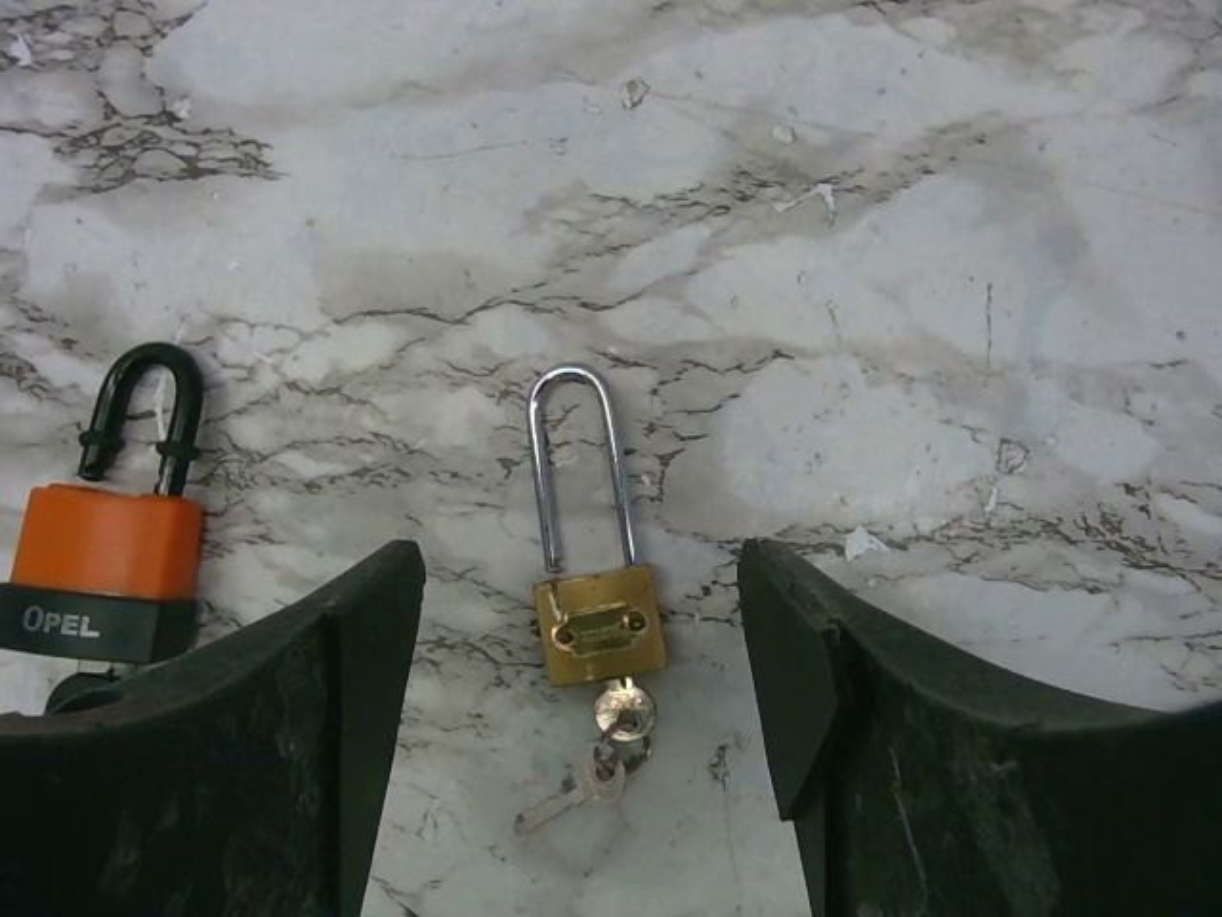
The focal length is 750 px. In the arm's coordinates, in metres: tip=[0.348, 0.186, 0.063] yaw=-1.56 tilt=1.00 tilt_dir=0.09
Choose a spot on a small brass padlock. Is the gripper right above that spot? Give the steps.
Small brass padlock: at (598, 623)
Spot straight below the gripper: (607, 553)
Offset right in the picture: about -0.001 m
Offset up in the picture: about -0.017 m
Picture right, in the arm's axes = (cos(yaw), sin(yaw)) = (cos(-1.56), sin(-1.56)) = (0.011, -1.000)
Picture up, in the arm's axes = (-sin(yaw), cos(yaw)) = (1.000, 0.011)
Move = offset right * picture right + offset up * picture up = -0.001 * (0.011, -1.000) + (-0.017) * (1.000, 0.011) = (-0.017, 0.001) m
Target = tip + move = (0.348, 0.186) + (-0.017, 0.001) = (0.331, 0.187) m
Length of the move = sqrt((-0.017)^2 + 0.001^2) = 0.017 m
Lined up (within 0.02 m)? 0.017 < 0.02, so yes
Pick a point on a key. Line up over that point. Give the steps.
Key: at (619, 715)
Spot straight below the gripper: (607, 553)
Offset right in the picture: about 0.004 m
Offset up in the picture: about -0.040 m
Picture right, in the arm's axes = (cos(yaw), sin(yaw)) = (cos(-1.56), sin(-1.56)) = (0.011, -1.000)
Picture up, in the arm's axes = (-sin(yaw), cos(yaw)) = (1.000, 0.011)
Move = offset right * picture right + offset up * picture up = 0.004 * (0.011, -1.000) + (-0.040) * (1.000, 0.011) = (-0.040, -0.004) m
Target = tip + move = (0.348, 0.186) + (-0.040, -0.004) = (0.308, 0.182) m
Length of the move = sqrt((-0.040)^2 + (-0.004)^2) = 0.040 m
Lined up before the move (within 0.02 m)? 0.040 >= 0.02, so no
